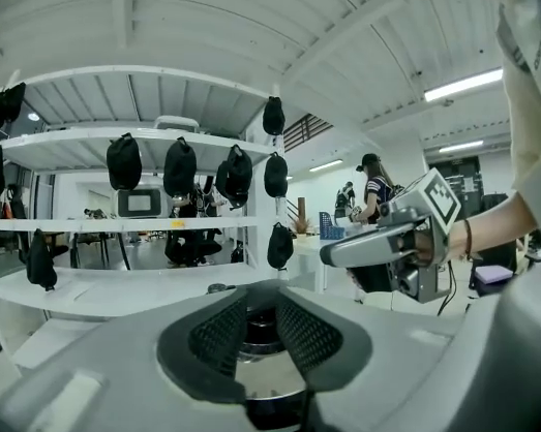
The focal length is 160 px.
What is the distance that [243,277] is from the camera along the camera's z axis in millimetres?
1042

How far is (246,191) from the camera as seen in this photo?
782 mm

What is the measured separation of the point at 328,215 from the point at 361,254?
1.634m

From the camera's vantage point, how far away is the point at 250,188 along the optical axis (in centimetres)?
137.5

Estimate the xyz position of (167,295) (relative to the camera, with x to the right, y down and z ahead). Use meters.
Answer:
(-0.548, 0.430, 0.690)

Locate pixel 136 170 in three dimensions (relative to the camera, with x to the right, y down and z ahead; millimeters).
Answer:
(-554, -189, 504)

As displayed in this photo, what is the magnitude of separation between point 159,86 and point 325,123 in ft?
13.176

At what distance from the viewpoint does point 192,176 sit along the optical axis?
636mm

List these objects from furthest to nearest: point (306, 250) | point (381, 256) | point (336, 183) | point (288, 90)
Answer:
point (336, 183), point (288, 90), point (306, 250), point (381, 256)

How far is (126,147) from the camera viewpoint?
44.3 cm

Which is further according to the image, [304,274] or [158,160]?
[304,274]

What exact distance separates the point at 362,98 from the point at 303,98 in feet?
3.581

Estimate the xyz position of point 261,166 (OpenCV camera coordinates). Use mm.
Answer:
(-79, -426, 1310)

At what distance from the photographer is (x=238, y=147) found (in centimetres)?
76.8

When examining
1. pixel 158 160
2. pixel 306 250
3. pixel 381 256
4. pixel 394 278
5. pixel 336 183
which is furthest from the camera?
pixel 336 183

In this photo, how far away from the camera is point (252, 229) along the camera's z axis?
137.1 centimetres

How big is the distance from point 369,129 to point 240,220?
3411mm

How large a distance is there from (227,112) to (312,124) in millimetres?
3747

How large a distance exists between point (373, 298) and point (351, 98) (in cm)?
297.7

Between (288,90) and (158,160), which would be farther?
(288,90)

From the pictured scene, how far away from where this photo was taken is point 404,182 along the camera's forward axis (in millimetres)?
3125

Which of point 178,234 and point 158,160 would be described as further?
point 178,234

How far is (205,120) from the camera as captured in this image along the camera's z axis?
1120 millimetres
